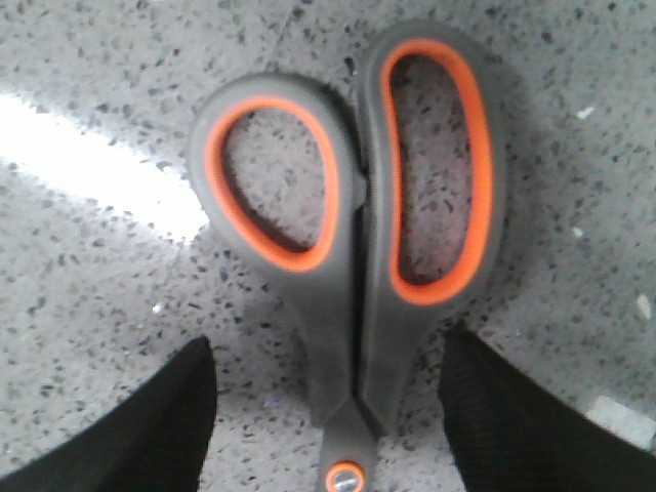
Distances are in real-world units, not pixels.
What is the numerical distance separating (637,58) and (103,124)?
0.446 feet

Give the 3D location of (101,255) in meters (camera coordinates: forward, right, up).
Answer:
(0.131, -0.060, -0.005)

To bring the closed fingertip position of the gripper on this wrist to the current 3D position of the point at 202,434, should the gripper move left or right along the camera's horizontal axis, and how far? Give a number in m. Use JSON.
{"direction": "left", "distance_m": 0.027}

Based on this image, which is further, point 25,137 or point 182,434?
point 25,137

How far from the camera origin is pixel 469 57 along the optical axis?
11.5 cm

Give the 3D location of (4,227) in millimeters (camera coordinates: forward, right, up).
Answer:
(128, -83, 2)

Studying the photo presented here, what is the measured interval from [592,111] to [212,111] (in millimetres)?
97

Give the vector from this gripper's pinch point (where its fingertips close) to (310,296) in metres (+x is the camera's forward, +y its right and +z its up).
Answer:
(0.009, -0.006, 0.016)

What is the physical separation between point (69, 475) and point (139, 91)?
89 millimetres

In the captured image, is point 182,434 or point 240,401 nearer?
point 182,434

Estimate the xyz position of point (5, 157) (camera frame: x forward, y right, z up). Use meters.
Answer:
(0.125, -0.080, 0.019)

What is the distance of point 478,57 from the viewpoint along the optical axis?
11.6 centimetres

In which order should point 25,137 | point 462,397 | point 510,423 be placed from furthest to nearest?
point 25,137, point 462,397, point 510,423

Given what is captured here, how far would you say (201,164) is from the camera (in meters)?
0.116

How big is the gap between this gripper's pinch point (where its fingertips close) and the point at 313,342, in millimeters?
14

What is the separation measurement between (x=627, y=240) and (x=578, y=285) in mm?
18

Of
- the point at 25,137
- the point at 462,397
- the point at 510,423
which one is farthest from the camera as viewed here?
the point at 25,137

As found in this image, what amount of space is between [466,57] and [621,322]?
0.289ft

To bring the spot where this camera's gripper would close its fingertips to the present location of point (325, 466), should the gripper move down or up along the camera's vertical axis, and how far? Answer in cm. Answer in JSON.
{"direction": "down", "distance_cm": 3.1}

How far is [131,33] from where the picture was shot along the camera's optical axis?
0.121 meters

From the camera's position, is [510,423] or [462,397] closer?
[510,423]

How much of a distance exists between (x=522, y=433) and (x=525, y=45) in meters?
0.095

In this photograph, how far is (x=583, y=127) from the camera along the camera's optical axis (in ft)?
0.435

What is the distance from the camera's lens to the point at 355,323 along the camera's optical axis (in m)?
0.132

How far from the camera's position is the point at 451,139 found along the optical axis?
0.129 m

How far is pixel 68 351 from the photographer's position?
13.5 centimetres

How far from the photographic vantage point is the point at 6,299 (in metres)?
0.131
